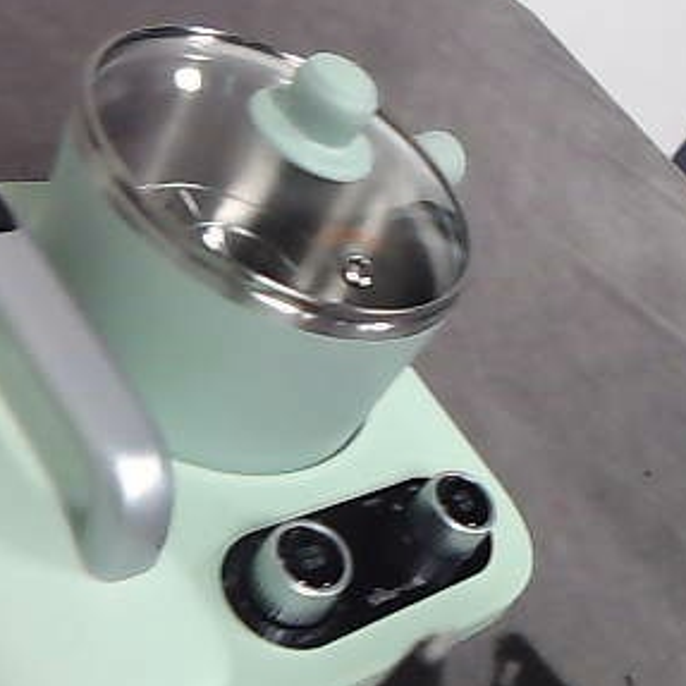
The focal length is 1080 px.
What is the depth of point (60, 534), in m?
0.323
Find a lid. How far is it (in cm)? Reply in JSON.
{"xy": [247, 154], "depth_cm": 41.5}
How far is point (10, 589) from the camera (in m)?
0.305
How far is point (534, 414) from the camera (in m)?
0.647
